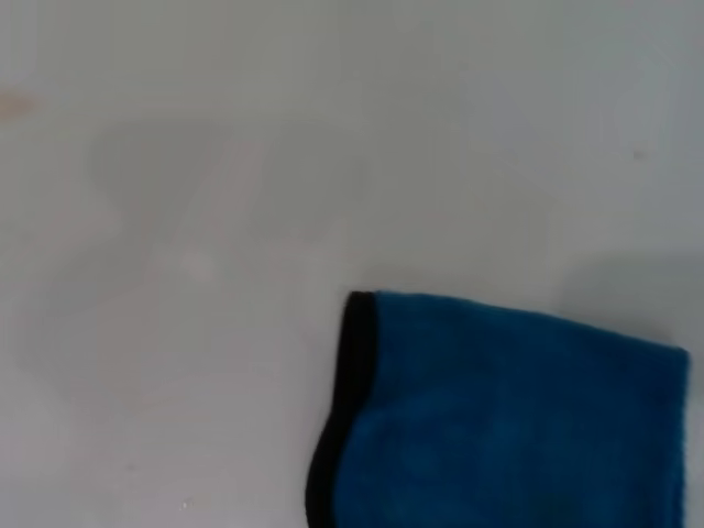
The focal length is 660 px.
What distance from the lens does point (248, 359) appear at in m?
0.257

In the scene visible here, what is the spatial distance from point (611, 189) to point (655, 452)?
100 millimetres

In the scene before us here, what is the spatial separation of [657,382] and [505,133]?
4.37 inches

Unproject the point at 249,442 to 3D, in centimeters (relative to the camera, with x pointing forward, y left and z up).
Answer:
(25.0, 4.1, -6.6)

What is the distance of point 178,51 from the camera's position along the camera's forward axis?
30.0cm

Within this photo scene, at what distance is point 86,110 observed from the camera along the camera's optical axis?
0.295 metres

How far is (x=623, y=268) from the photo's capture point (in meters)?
0.255

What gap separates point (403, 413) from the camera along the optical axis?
245mm

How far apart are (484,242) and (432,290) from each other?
0.028 metres

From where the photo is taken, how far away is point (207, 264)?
267 millimetres

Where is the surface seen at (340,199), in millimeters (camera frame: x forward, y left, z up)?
(268, 8, 27)

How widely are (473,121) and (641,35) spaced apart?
0.083 meters

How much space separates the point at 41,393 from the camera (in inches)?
10.25

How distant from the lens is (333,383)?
9.94 inches

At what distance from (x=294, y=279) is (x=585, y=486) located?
13.0cm

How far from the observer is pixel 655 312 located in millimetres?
251

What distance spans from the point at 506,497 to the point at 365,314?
83 millimetres

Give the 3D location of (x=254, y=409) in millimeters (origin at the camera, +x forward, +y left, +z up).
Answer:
(253, 40, -55)
